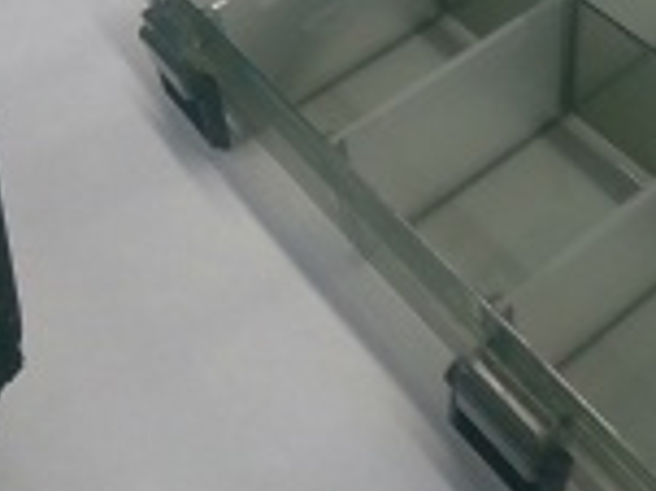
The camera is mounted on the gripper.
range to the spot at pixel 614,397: 0.188m.
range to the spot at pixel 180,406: 0.204m.
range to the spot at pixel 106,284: 0.224m.
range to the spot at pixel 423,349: 0.200m.
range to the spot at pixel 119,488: 0.196m.
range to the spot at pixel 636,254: 0.178m.
